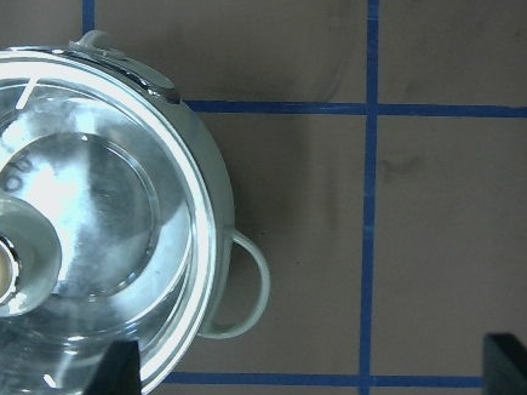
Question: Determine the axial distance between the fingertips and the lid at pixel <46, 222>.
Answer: 0.168 meters

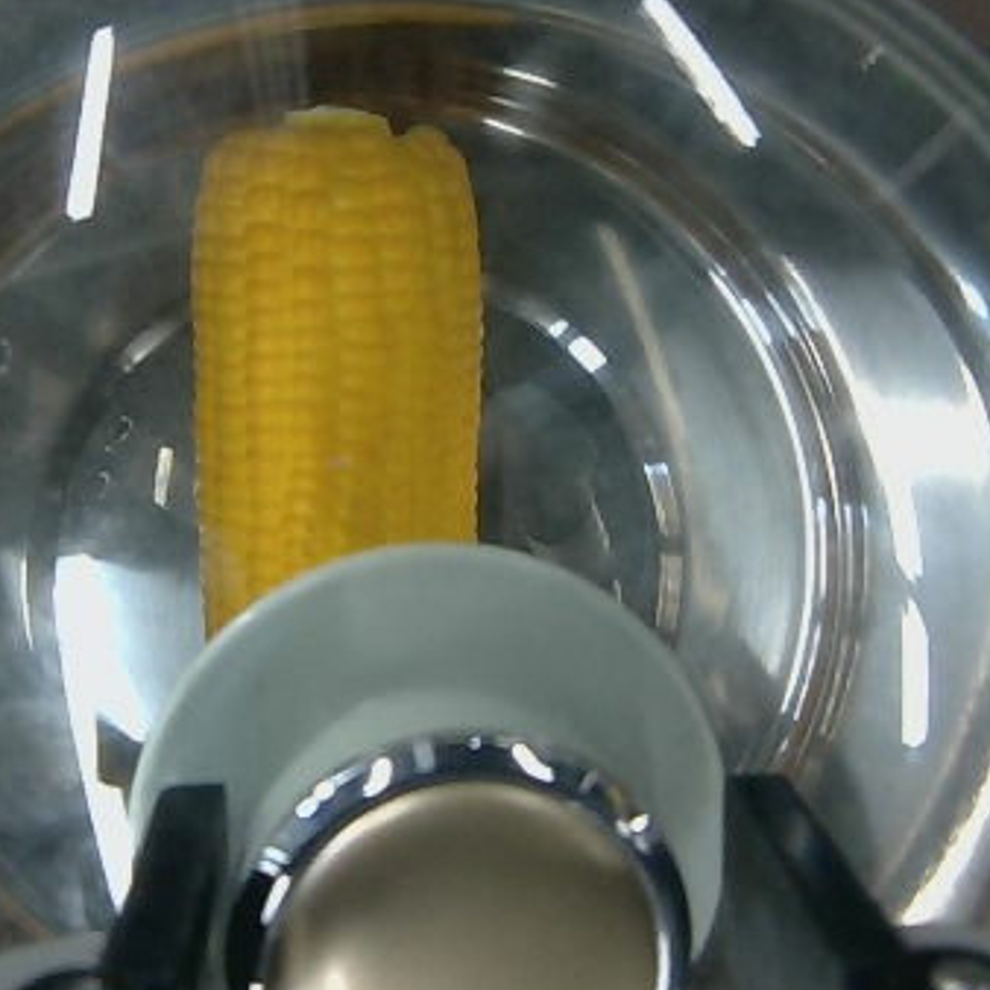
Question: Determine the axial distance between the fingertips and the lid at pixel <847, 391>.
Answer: 0.084 meters

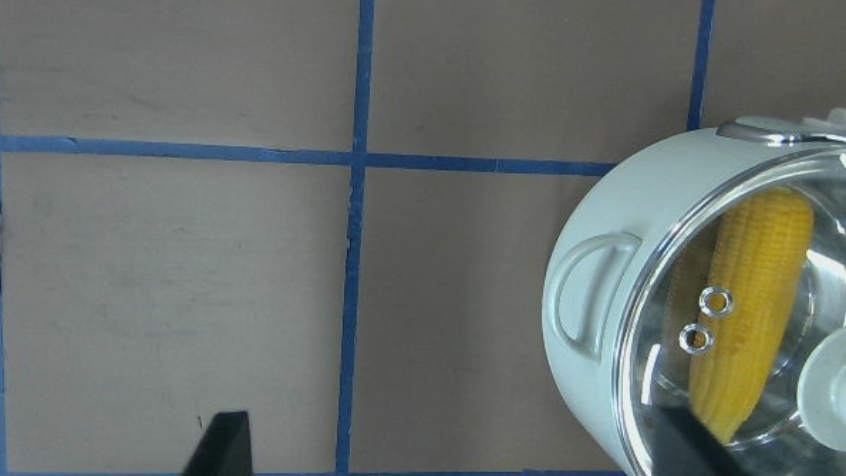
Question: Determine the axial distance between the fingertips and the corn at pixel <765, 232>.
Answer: 0.231 meters

